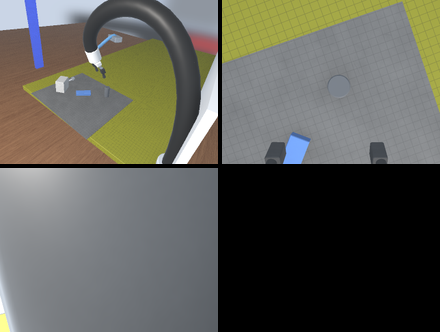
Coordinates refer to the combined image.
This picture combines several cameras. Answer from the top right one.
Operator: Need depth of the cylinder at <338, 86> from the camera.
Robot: approximately 25.5 cm
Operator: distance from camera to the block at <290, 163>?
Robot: approximately 30.3 cm
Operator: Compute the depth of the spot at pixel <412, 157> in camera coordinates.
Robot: approximately 31.4 cm
